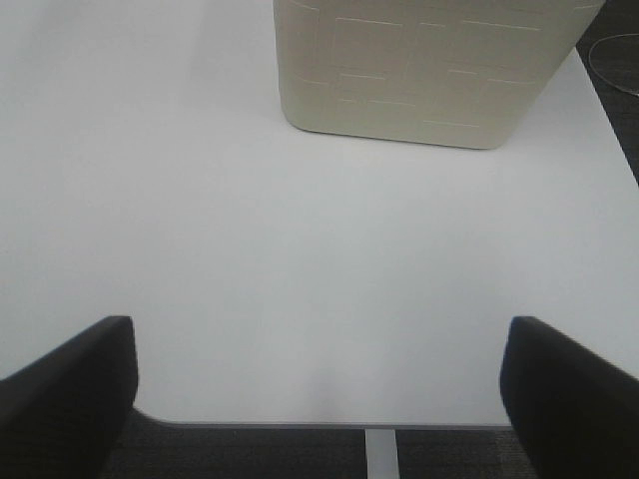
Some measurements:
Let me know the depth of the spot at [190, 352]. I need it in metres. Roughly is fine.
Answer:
It's about 0.30 m away.
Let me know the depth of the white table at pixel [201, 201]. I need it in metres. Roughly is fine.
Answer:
It's about 0.38 m away.
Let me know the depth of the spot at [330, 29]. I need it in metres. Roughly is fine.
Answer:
It's about 0.33 m away.
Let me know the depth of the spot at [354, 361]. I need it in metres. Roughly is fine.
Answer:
It's about 0.31 m away.
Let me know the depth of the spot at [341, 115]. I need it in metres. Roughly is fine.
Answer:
It's about 0.40 m away.
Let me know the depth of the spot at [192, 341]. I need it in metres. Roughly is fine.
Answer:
It's about 0.31 m away.
